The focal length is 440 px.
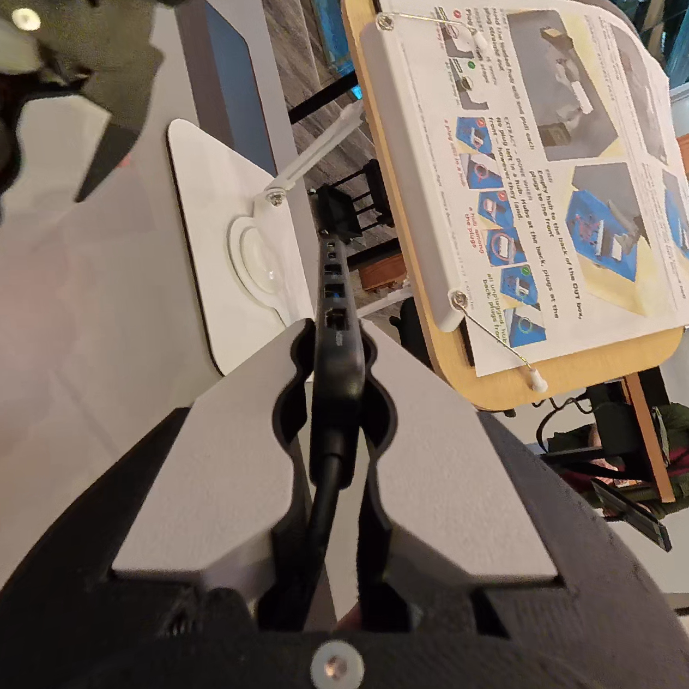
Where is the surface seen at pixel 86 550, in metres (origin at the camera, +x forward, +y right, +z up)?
(0.063, -0.039, -0.031)

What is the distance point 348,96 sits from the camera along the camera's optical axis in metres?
3.677

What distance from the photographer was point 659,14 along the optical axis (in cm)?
369.5

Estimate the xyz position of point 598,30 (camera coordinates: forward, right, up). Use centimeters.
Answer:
(39.4, 21.3, 26.2)

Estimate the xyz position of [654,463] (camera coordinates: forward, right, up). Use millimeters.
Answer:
(1268, 887, -352)

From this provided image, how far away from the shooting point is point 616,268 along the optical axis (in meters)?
0.346

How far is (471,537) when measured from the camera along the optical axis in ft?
0.222

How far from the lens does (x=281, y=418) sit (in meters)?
0.093

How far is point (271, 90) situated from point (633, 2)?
4.772 metres

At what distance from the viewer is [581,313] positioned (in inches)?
12.89

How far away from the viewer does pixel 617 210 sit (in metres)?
0.359

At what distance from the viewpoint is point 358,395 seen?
94 mm

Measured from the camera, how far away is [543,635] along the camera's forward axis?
0.055 m
